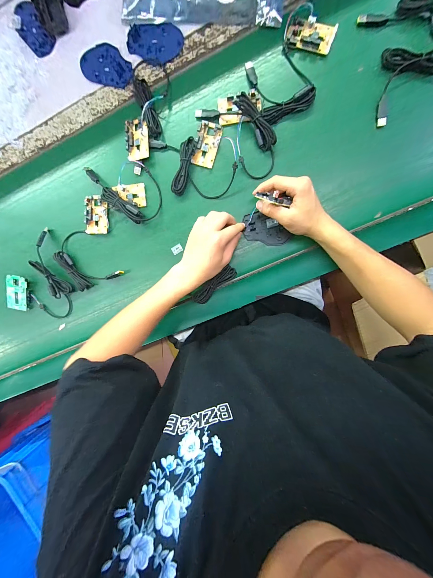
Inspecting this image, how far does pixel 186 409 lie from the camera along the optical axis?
249 millimetres

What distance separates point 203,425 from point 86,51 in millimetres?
708

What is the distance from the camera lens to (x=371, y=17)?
356mm

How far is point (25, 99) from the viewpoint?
0.430 m

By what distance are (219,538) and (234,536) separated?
0.011m

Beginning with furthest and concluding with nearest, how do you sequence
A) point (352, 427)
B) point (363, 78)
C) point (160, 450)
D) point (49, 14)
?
point (49, 14), point (363, 78), point (160, 450), point (352, 427)

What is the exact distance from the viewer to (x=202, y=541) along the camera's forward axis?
0.489 ft

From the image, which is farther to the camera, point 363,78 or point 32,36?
point 32,36

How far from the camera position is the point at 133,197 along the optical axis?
41.9 cm

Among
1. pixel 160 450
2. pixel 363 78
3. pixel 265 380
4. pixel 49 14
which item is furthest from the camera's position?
pixel 49 14

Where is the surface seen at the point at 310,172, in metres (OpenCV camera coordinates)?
(0.178, -0.221, 0.388)

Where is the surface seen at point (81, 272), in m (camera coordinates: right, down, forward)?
(-0.297, -0.035, 0.449)

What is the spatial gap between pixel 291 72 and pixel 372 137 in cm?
19.1

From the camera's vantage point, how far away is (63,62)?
0.421m

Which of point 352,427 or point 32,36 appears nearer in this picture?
point 352,427

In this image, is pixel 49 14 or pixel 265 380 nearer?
pixel 265 380

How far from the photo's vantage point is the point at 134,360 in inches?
13.14

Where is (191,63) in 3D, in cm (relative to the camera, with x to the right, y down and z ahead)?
(-4.7, -43.4, 39.3)

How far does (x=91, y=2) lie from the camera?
1.338 feet

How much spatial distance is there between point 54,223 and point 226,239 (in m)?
0.400

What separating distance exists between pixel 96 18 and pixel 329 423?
78.8 cm

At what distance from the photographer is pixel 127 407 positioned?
26.8 cm

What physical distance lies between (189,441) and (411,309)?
35.3 cm
